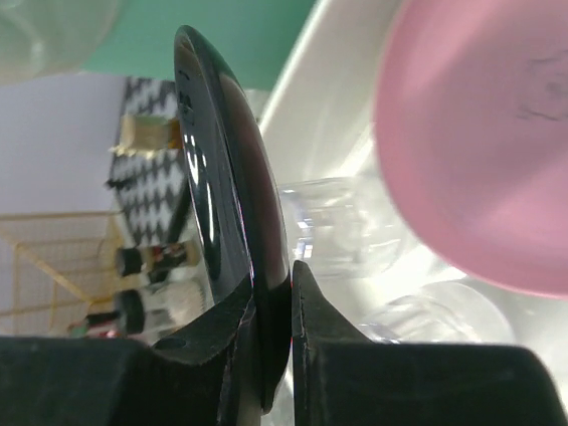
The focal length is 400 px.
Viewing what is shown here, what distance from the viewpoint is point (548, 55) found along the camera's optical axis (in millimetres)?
198

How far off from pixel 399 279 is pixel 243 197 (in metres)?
0.216

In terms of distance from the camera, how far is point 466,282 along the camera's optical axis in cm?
25.2

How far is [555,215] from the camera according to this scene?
19.7cm

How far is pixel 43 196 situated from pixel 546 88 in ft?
3.047

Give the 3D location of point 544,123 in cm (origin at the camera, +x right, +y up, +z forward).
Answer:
(13.7, 4.7, 20.2)

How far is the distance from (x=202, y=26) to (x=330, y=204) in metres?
0.138

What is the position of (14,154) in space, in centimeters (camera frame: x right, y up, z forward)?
(-50.7, 11.0, 75.3)

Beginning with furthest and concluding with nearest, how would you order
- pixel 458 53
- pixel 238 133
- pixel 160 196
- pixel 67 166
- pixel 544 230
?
pixel 67 166
pixel 160 196
pixel 458 53
pixel 544 230
pixel 238 133

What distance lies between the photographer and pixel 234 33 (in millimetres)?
263

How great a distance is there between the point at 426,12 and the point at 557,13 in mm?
69

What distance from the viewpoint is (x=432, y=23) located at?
236 millimetres

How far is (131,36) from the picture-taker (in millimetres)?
233

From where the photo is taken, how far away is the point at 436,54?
0.788 feet

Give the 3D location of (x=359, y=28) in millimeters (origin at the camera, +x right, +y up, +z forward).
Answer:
(48, 117, 251)

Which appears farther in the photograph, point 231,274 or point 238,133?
point 231,274

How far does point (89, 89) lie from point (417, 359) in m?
0.812

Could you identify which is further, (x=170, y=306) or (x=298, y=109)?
(x=170, y=306)

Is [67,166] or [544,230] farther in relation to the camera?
[67,166]

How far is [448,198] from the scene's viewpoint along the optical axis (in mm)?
231

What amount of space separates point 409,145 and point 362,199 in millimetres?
50

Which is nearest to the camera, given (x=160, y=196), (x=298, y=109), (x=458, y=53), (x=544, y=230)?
(x=544, y=230)

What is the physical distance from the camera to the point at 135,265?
0.520 m
